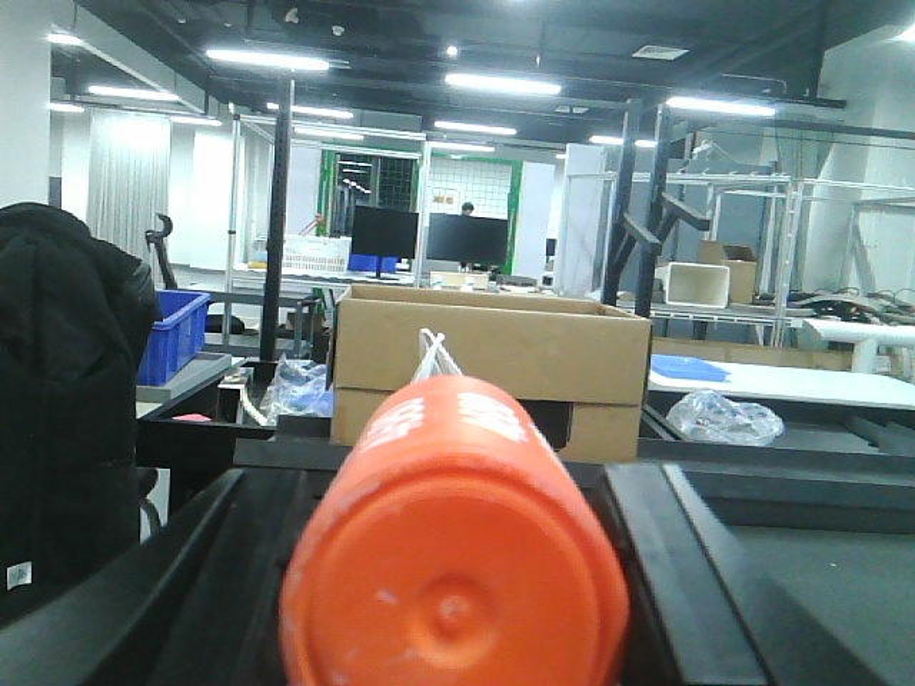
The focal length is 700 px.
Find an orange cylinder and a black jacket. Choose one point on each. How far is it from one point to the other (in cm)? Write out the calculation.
Orange cylinder: at (458, 573), depth ≈ 8.0 cm
Black jacket: at (66, 400), depth ≈ 94.1 cm
Gap across the image ≈ 50.5 cm
Depth gap = 94.1 - 8.0 = 86.1 cm
Total distance = sqrt(gap across the image^2 + depth gap^2) = sqrt(50.5^2 + 86.1^2) = 99.8 cm
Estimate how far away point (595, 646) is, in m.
0.078
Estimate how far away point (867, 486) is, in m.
1.020
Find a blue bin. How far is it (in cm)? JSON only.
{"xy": [170, 336], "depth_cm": 143.0}
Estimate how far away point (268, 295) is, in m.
1.870
